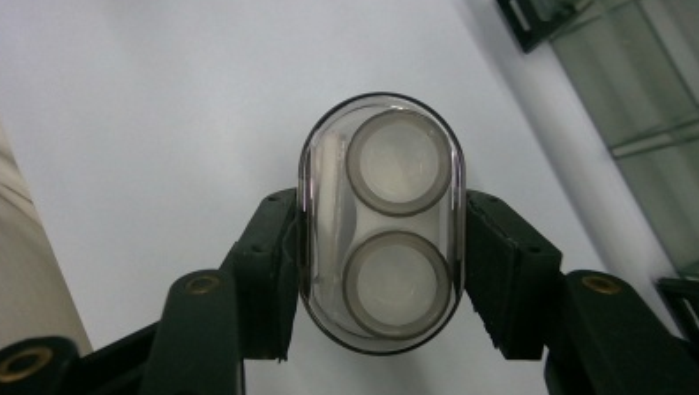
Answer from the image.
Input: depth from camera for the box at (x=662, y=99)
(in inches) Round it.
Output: 4 inches
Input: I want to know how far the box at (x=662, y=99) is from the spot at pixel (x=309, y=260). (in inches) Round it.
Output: 4 inches
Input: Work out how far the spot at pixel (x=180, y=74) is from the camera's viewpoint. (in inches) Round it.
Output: 6 inches
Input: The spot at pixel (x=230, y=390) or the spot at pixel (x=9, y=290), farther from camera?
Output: The spot at pixel (x=9, y=290)
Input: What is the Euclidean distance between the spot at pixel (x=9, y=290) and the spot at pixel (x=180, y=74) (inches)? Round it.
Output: 5 inches
